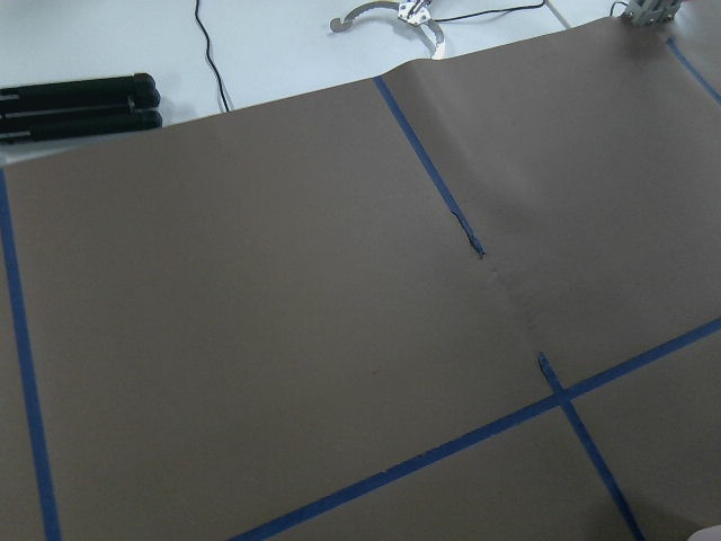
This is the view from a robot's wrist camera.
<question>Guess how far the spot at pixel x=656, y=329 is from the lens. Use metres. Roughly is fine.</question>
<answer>0.49 m</answer>
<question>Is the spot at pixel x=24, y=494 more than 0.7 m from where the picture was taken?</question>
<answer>no</answer>
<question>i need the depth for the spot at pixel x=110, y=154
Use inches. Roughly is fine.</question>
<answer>20 in</answer>
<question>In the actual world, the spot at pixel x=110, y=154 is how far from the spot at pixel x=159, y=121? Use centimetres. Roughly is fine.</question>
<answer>14 cm</answer>
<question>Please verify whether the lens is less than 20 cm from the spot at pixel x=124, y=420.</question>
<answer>no</answer>
